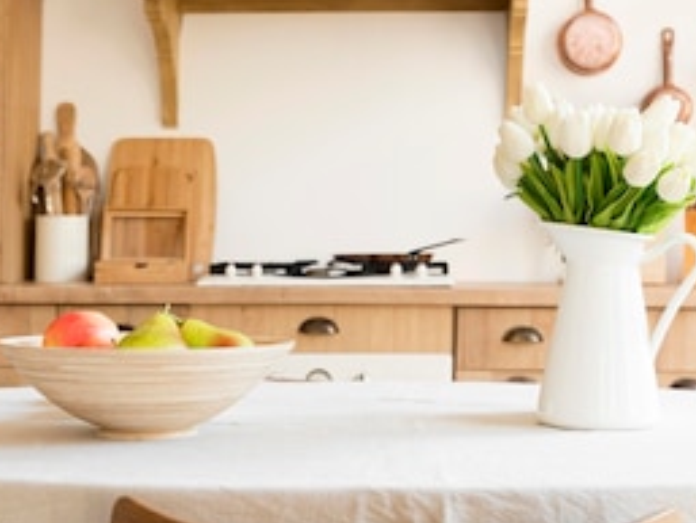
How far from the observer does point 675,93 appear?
3.83m

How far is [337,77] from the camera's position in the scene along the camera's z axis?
12.8ft

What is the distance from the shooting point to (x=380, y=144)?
391cm

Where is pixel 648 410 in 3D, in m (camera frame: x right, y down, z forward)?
(0.35, 0.17, 1.75)

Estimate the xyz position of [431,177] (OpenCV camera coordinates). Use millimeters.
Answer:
(220, -221, 3901)

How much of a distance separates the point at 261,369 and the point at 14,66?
2205 millimetres

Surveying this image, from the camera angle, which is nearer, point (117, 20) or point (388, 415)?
point (388, 415)

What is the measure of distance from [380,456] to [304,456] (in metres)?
0.08

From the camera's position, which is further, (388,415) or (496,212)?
(496,212)

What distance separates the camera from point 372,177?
3911 mm

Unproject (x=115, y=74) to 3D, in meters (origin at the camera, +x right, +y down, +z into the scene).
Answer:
(-0.62, -0.50, 3.92)

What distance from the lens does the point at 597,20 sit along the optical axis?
151 inches

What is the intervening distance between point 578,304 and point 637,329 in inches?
3.0

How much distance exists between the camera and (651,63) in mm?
3878

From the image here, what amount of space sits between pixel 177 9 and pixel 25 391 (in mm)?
1967

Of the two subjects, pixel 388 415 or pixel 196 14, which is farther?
pixel 196 14

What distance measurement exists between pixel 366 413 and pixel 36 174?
2062mm

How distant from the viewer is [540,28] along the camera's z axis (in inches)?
153

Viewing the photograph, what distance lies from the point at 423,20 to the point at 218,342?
2.40 m

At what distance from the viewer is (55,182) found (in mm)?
3715

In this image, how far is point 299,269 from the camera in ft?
11.7
